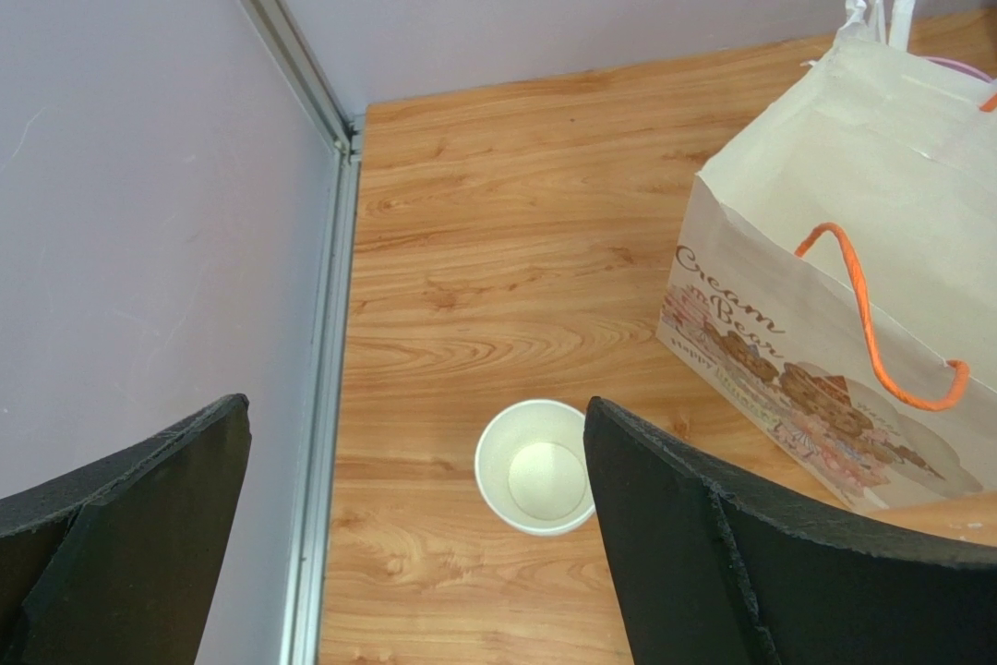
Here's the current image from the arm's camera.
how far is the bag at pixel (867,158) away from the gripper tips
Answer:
About 37.1 cm.
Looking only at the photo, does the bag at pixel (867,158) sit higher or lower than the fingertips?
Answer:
Higher.
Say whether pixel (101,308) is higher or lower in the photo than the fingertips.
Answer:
Higher.
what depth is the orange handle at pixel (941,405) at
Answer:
About 21.1 cm.
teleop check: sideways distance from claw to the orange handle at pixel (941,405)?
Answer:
18.7 cm right.
